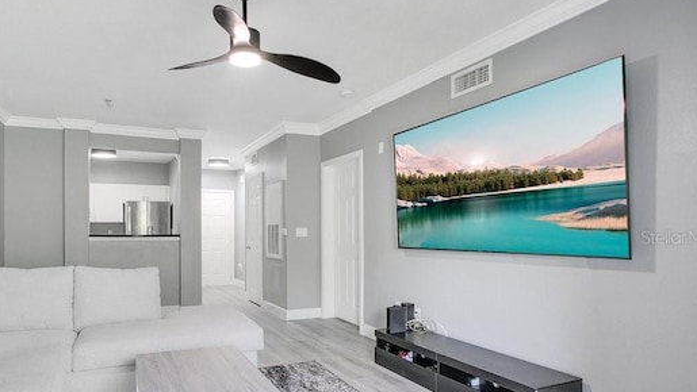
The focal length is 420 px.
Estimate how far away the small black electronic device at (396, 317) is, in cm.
371.7
